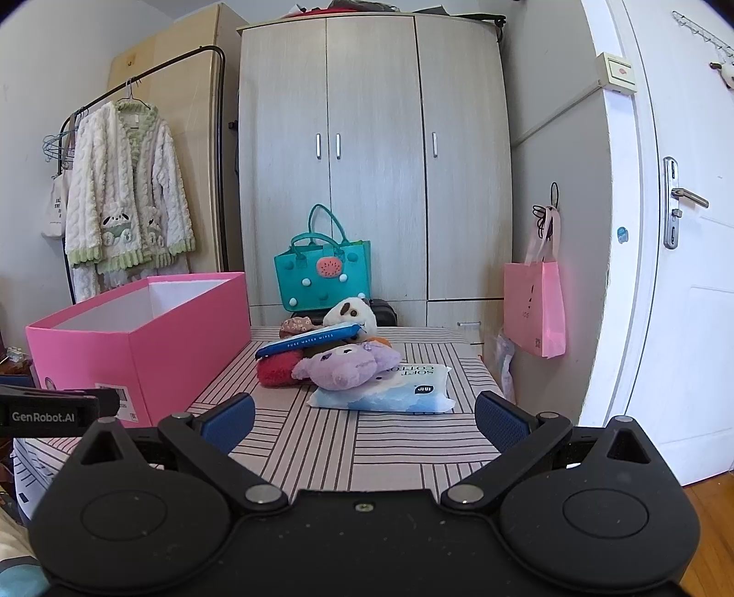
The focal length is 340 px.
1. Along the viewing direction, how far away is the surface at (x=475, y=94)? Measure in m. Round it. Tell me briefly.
1.07 meters, roughly.
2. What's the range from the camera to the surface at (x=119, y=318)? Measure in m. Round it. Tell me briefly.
Depth: 0.45 meters.
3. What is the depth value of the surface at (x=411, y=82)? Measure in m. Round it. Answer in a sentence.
That's 1.07 meters.
